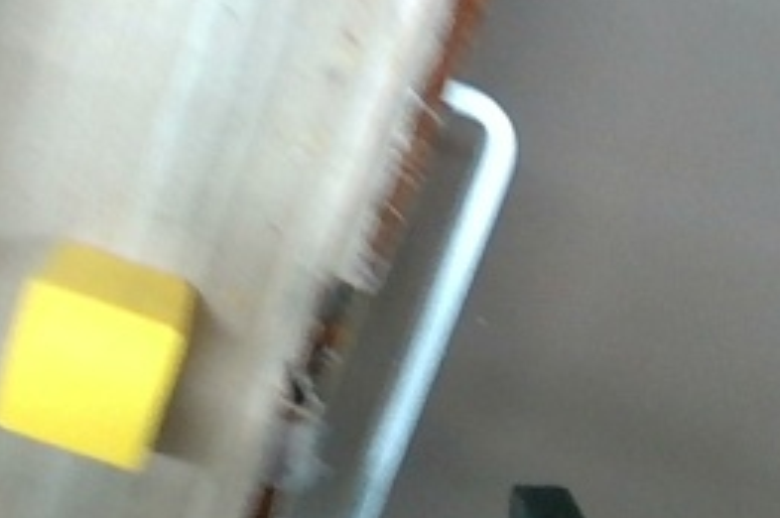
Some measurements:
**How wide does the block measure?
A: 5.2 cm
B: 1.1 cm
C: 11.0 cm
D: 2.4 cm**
A

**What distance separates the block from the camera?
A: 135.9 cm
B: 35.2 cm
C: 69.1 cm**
B

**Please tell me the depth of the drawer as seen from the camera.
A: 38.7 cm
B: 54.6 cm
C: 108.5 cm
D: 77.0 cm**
A

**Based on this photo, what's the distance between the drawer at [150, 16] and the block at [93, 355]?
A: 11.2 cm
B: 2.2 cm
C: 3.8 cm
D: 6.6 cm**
A

